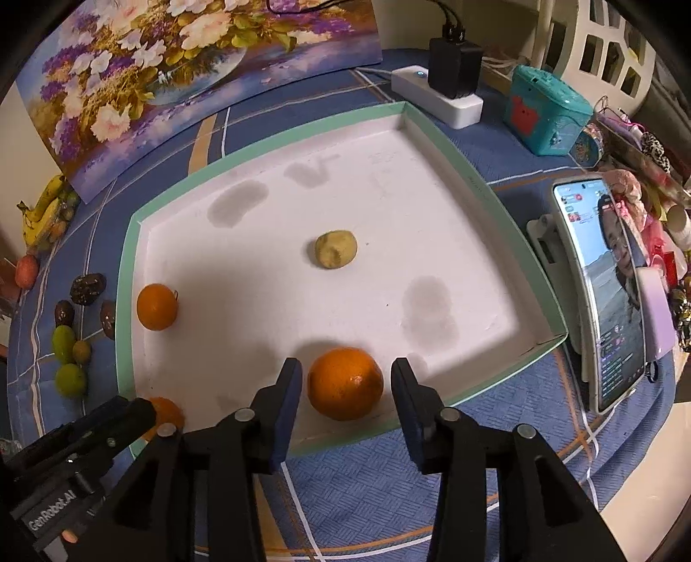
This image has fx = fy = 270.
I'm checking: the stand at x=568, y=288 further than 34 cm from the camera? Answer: no
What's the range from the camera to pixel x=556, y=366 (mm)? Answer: 129 mm
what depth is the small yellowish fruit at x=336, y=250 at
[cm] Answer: 15.2 cm
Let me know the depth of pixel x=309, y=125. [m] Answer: 0.190 m
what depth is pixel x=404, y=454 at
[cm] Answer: 12.8 cm
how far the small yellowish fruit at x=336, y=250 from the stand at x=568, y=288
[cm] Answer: 16.9 cm
